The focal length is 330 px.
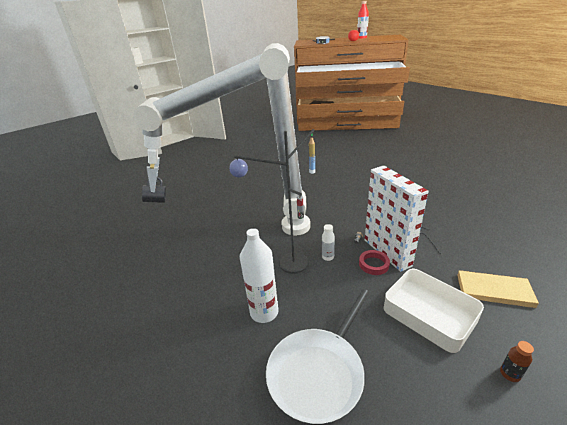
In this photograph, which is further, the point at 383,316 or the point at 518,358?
the point at 383,316

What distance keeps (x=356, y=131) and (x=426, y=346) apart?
160.1cm

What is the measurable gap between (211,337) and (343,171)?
1.11 m

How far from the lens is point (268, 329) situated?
97.9 cm

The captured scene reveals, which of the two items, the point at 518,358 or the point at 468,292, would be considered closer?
the point at 518,358

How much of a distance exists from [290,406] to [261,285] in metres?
0.30

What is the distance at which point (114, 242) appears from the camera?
4.514 feet

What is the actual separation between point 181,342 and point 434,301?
765mm

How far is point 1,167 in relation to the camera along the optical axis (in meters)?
2.10

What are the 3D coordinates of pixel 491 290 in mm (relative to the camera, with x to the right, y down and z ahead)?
(636, 239, 1015)

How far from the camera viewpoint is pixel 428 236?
1.28 metres

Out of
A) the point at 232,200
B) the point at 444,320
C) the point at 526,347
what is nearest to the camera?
the point at 526,347

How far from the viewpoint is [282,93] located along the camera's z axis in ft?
3.43

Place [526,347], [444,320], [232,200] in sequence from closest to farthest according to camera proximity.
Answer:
[526,347], [444,320], [232,200]

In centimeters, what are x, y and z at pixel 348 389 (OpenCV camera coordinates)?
(15.9, 43.4, 81.6)

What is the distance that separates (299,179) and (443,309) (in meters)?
0.64

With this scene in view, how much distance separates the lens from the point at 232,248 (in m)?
1.30

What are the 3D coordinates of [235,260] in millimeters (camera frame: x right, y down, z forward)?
(-178, 178, 1237)

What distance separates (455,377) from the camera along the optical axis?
0.83 metres

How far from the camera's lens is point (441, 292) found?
1.03 meters

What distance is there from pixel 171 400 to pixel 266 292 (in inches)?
13.80

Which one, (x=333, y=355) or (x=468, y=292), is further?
(x=468, y=292)

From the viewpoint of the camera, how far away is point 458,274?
43.16 inches
